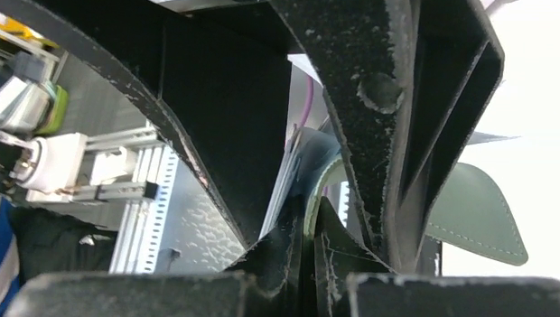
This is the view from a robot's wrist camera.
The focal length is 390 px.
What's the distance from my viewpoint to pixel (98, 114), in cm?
About 268.6 cm from the camera.

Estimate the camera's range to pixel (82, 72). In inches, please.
Pixel (82, 72) sits about 120.2 in away.

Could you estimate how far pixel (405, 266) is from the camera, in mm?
Looks like 114 mm.

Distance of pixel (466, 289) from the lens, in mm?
The camera is 32 mm from pixel (466, 289).

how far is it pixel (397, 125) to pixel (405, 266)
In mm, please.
The distance is about 56 mm.

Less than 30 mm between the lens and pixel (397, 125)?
No

